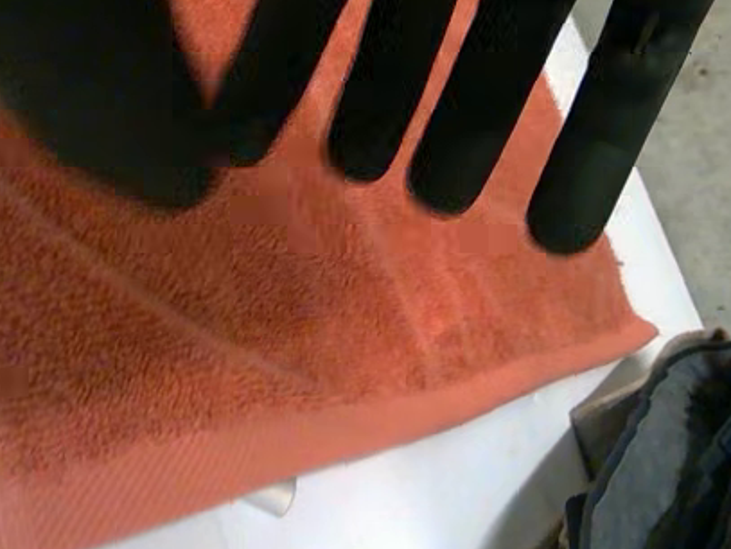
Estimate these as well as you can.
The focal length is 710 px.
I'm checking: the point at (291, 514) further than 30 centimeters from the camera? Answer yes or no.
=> No
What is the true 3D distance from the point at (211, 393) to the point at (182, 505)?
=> Around 2.7 centimeters
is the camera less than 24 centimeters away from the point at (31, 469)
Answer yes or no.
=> Yes
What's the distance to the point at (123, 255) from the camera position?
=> Around 16.3 centimeters
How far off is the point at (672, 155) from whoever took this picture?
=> Around 60.3 centimeters
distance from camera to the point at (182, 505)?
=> Around 15.5 centimeters
